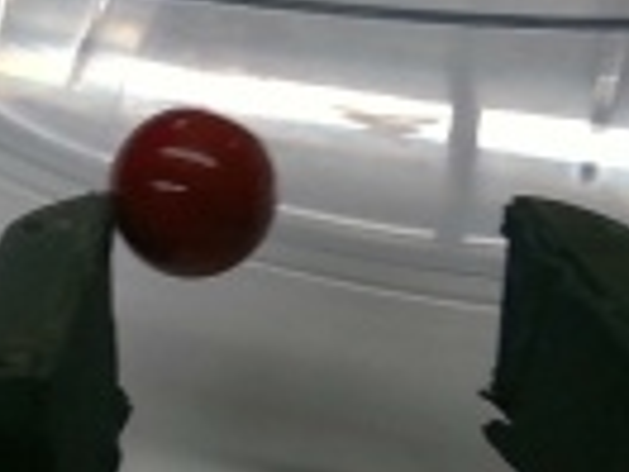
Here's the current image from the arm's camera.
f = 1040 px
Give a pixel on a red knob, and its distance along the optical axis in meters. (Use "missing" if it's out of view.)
[197, 193], 0.089 metres

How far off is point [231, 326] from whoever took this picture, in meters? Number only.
0.134

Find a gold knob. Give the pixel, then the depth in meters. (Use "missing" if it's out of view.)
missing

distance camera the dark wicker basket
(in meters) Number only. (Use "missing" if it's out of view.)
missing

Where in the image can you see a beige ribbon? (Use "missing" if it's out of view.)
missing

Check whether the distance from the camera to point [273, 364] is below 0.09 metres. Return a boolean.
false

